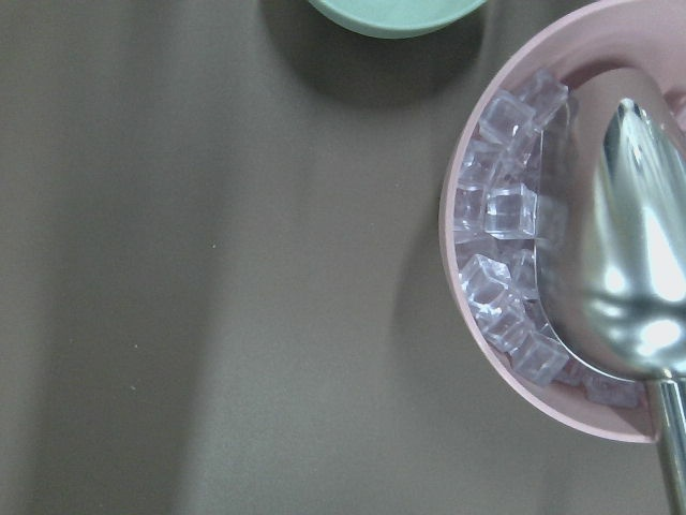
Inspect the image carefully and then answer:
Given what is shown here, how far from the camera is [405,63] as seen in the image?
0.308 m

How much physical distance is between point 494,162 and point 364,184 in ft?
0.281

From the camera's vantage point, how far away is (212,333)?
305 millimetres

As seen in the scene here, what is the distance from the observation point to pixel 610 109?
0.788 feet

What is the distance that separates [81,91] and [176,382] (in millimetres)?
182

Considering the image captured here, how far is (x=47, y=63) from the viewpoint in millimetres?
289

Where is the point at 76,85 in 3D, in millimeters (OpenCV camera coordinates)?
(-158, -100, 291)

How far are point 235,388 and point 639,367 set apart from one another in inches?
8.66

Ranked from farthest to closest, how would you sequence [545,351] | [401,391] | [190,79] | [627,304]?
[401,391], [190,79], [545,351], [627,304]

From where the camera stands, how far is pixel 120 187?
0.296 meters

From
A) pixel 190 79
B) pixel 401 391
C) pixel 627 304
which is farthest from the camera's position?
pixel 401 391

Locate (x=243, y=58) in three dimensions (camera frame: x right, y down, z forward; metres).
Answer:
(-0.061, -0.119, 0.299)

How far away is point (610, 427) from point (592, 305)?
0.058 m

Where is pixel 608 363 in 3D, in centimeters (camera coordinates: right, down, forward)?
(12.3, 5.0, 23.1)

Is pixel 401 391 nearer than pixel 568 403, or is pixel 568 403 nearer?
pixel 568 403

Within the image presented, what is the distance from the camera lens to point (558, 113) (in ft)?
0.842

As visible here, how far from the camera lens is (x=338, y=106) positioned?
30.6 centimetres

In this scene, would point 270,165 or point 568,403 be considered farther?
point 270,165

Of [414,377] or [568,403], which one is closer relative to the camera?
[568,403]

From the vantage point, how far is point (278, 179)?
11.99 inches

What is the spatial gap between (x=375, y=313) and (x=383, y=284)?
0.062 ft

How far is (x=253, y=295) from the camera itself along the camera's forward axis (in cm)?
30.6

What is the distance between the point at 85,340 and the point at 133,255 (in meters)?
0.059
